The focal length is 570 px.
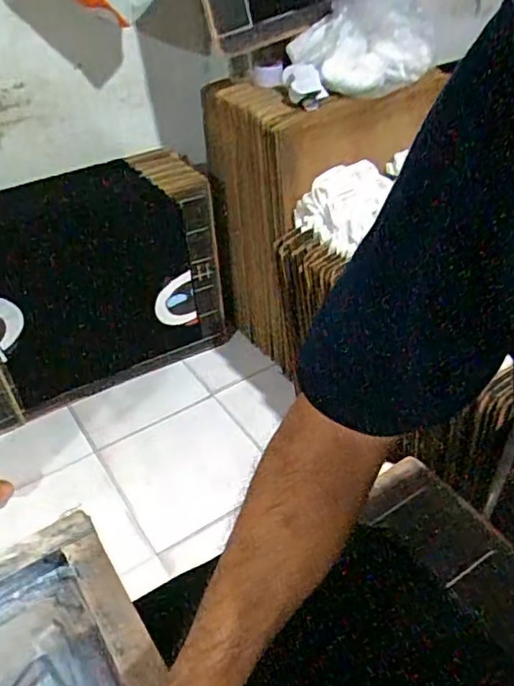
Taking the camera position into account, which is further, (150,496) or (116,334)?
(116,334)

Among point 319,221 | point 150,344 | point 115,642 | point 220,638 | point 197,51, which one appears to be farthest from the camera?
point 150,344

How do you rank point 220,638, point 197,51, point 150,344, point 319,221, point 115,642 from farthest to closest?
point 150,344
point 197,51
point 319,221
point 115,642
point 220,638

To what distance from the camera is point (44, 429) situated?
1781 millimetres

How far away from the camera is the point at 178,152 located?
1.924 m

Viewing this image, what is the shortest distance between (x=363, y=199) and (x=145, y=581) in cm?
111.1

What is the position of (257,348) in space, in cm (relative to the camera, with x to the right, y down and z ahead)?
(0.1, 2.2, 201.0)

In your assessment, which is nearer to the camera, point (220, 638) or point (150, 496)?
point (220, 638)

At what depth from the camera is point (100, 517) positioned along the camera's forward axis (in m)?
1.522

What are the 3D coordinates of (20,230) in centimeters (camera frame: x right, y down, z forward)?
(-64.1, -30.0, 158.9)

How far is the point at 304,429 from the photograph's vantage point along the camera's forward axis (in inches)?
15.85

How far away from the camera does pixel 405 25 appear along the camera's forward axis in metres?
1.505

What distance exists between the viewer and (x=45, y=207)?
5.420 ft

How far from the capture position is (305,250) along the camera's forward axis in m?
1.474

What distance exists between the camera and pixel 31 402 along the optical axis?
1.779 meters

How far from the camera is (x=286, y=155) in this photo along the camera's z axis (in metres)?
1.498

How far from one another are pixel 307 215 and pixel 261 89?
342 millimetres

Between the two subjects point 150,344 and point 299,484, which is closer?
point 299,484

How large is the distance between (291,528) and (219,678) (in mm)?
107

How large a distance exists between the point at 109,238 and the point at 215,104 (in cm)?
46.2

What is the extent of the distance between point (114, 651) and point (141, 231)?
52.95 inches

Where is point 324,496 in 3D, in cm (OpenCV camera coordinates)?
(4.7, 10.7, 39.5)

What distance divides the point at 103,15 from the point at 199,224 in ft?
1.857
